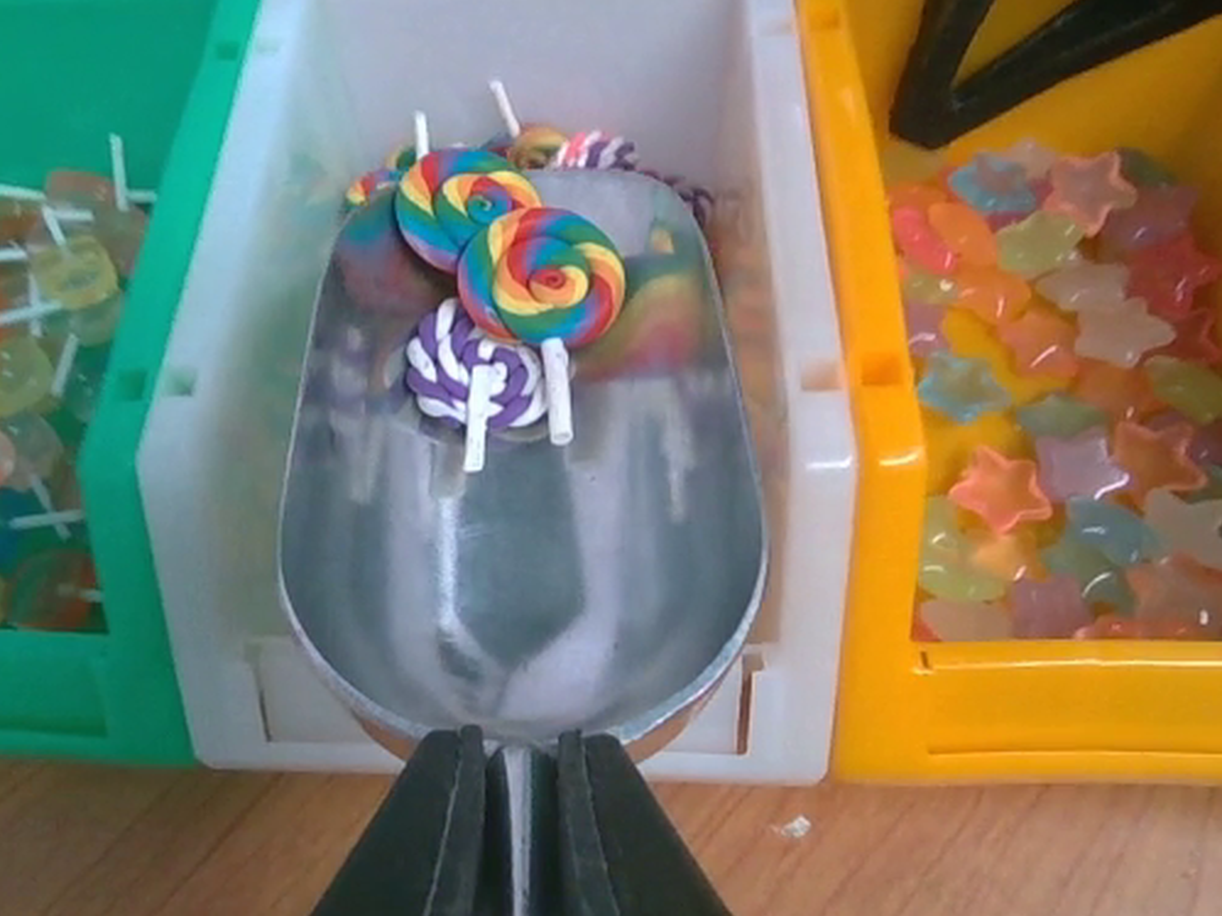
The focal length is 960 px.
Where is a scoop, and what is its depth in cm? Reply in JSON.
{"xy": [557, 593], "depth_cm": 12.2}
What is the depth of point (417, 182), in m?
0.155
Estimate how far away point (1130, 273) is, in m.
0.244
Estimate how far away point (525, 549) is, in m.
0.127
